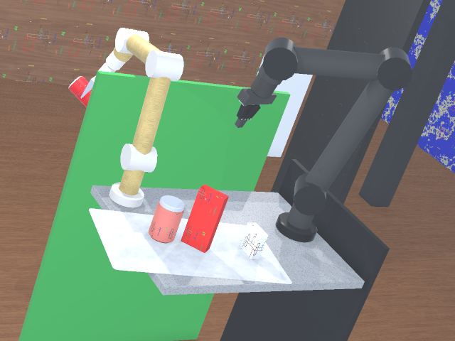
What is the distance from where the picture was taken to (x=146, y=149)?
9.688 feet

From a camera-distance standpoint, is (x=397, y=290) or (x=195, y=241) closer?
(x=195, y=241)

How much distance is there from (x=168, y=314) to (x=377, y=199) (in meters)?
2.240

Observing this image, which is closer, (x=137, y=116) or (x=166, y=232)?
(x=166, y=232)

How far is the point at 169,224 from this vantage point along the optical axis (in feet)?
9.347

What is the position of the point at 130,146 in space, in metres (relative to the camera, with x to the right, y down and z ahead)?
(-0.292, -0.072, 2.947)

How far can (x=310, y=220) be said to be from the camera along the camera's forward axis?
125.59 inches

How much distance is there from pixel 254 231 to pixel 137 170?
40.2 cm

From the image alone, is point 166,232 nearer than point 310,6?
Yes

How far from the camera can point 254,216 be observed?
10.641ft

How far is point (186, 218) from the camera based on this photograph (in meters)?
3.071

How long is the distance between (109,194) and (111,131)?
9.72 inches

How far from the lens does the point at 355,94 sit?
175.30 inches

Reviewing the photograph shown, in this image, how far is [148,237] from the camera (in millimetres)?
2884

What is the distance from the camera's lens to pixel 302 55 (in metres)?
2.937

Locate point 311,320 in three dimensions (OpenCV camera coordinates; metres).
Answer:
(0.283, 0.507, 3.314)

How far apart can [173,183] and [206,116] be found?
0.272 meters
